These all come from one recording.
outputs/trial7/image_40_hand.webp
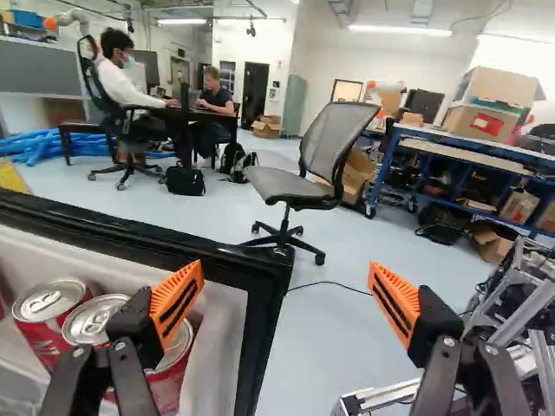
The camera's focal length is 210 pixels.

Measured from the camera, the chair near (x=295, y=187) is 3.9 feet away.
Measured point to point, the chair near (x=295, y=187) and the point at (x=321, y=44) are 21.8 feet apart.
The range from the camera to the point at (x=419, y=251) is 6.1 feet.
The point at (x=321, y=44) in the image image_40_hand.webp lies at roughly 19.1 feet from the camera.
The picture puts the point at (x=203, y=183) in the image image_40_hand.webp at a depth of 7.0 feet.
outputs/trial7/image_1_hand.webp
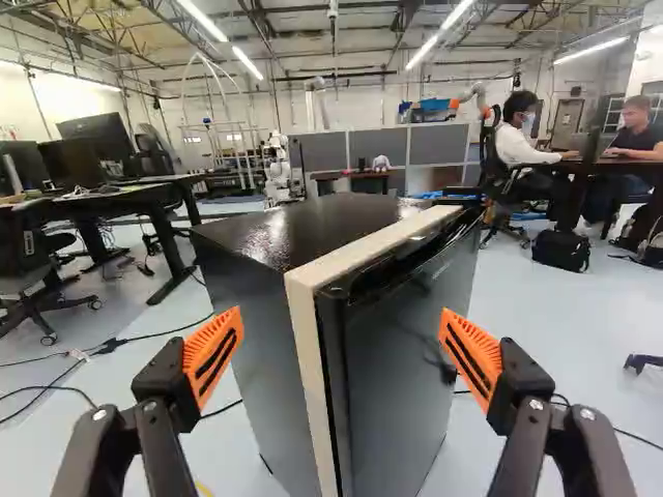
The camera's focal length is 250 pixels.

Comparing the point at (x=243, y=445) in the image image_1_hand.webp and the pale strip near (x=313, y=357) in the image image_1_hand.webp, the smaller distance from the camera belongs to the pale strip near (x=313, y=357) in the image image_1_hand.webp.
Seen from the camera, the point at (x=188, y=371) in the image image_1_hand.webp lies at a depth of 0.4 feet.
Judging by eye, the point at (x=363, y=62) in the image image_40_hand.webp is 18.4 feet from the camera.
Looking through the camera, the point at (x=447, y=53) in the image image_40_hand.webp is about 15.8 feet away.
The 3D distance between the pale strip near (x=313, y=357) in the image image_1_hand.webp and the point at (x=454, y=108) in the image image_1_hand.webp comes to 14.3 feet.
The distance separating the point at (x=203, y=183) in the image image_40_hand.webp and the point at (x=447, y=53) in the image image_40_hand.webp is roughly 21.2 feet.
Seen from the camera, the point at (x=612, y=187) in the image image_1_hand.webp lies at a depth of 6.9 feet.
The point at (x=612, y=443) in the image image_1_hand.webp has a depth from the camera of 0.3 feet.
